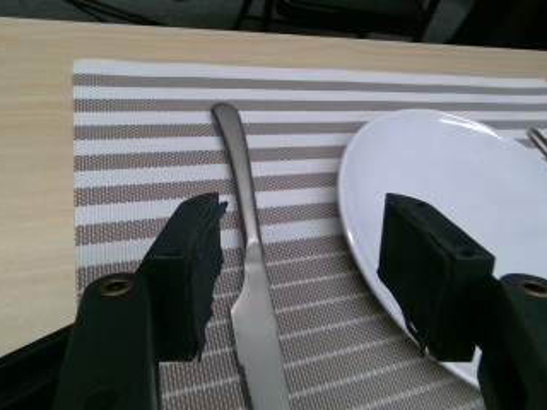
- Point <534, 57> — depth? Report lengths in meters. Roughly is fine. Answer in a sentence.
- The z-distance from the camera to point <534, 57> is 0.42 m.
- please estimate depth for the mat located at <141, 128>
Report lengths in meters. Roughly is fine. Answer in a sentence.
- Measured from the camera, the mat located at <141, 128> is 0.23 m away.
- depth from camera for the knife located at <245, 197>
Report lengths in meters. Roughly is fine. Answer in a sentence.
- Measured from the camera, the knife located at <245, 197> is 0.21 m away.
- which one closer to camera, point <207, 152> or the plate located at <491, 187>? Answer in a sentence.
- Measured from the camera, the closer of point <207, 152> and the plate located at <491, 187> is point <207, 152>.
